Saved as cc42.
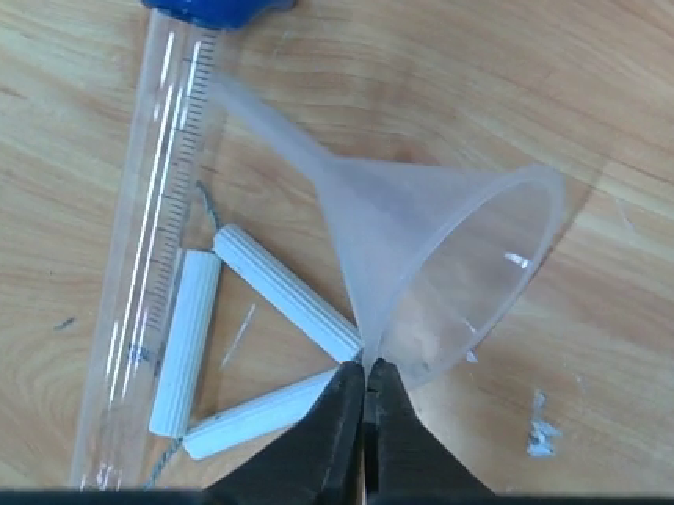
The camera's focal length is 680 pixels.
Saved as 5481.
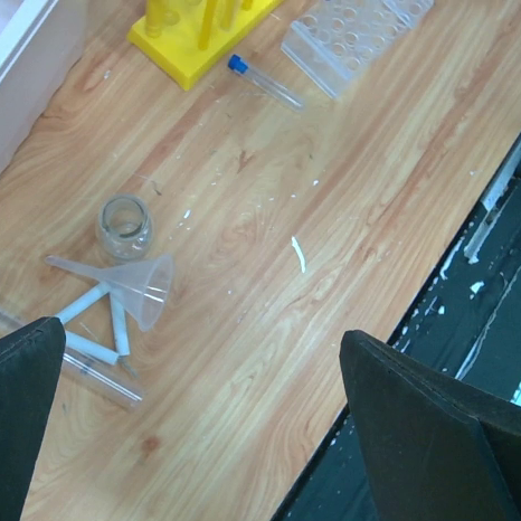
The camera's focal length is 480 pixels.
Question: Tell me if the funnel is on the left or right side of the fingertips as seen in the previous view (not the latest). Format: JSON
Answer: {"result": "right"}

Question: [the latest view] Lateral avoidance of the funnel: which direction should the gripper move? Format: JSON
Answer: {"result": "right"}

